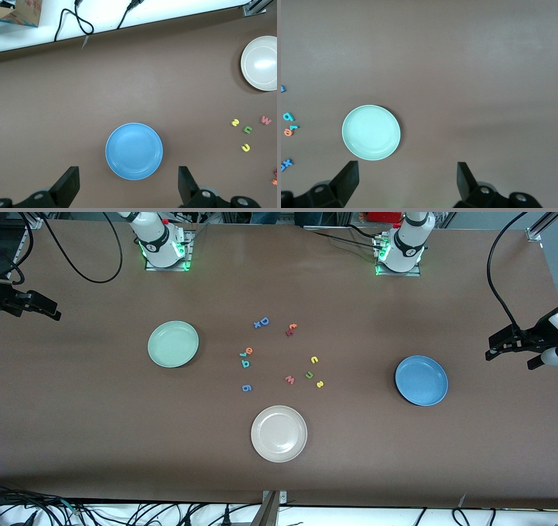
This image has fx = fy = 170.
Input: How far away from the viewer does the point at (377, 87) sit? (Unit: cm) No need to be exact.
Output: 57 cm.
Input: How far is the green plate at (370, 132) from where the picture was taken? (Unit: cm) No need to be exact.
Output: I'd estimate 59 cm.
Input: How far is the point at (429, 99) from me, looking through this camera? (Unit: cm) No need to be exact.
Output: I'd say 58 cm.
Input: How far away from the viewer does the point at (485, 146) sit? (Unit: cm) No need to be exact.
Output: That's 61 cm.
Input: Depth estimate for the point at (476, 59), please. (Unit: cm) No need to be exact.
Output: Approximately 56 cm.
